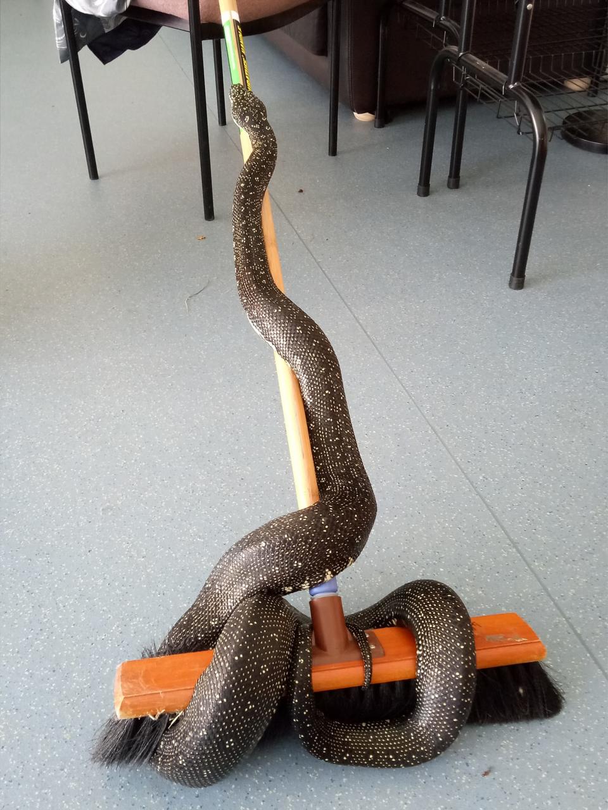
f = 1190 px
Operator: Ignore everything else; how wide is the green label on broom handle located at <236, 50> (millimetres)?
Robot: 22 mm
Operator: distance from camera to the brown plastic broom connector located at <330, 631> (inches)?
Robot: 44.7 in
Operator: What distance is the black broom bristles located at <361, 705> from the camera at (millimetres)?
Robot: 1153 mm
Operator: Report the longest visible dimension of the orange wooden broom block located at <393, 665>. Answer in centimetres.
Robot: 40.5 cm
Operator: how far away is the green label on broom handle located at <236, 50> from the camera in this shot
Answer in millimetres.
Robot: 1580 mm
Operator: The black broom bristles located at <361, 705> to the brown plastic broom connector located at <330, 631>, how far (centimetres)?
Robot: 8.4 cm
